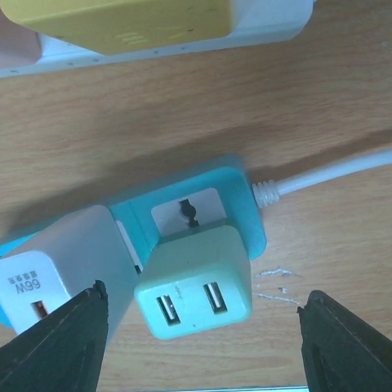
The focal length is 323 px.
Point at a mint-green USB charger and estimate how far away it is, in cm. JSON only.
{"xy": [193, 282], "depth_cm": 11.1}
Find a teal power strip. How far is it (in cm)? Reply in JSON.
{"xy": [230, 192], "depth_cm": 14.8}
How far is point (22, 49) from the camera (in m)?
0.126
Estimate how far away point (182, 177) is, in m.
0.158
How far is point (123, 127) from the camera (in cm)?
17.4
